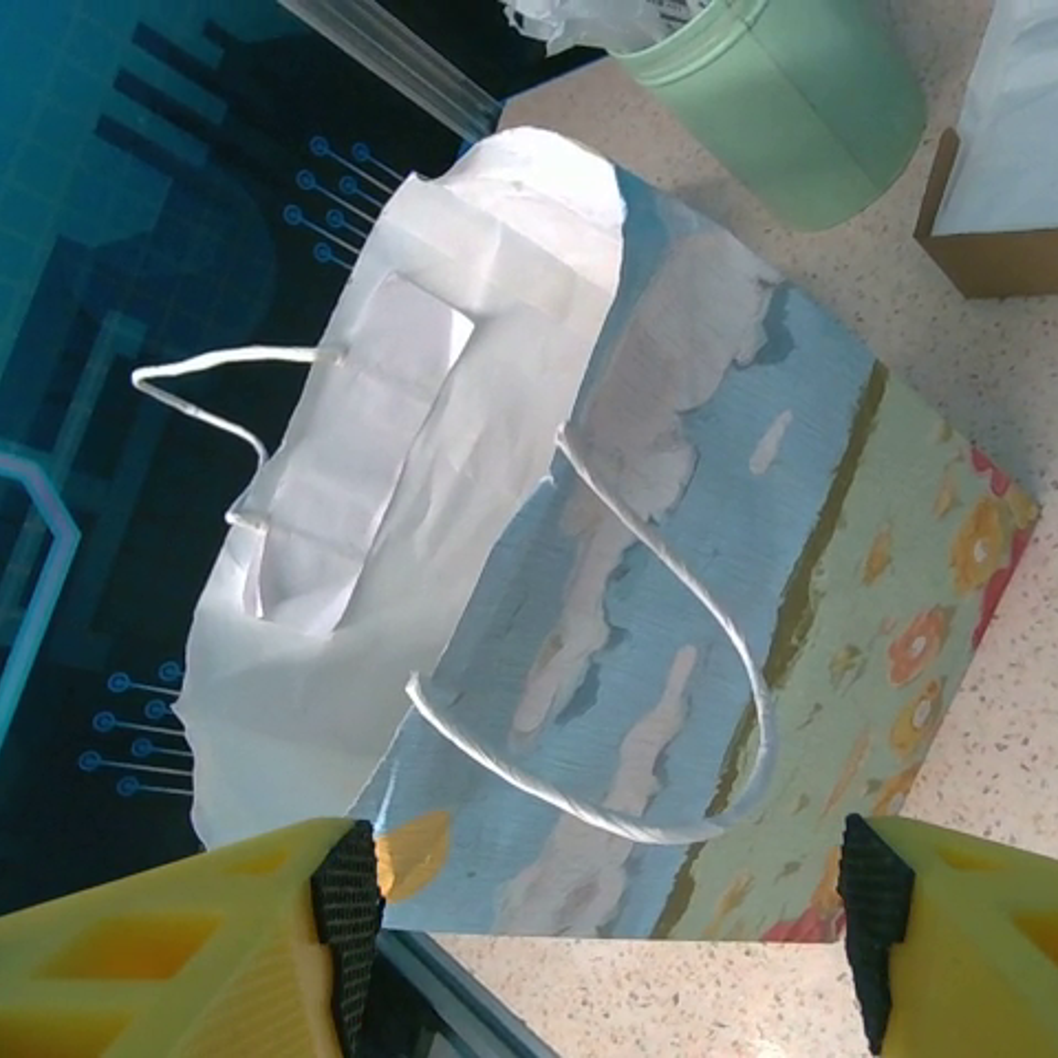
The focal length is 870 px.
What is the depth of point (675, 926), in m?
0.303
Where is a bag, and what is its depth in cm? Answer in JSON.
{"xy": [594, 483], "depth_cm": 19.4}
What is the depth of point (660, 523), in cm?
24.2
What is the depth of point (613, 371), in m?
0.200
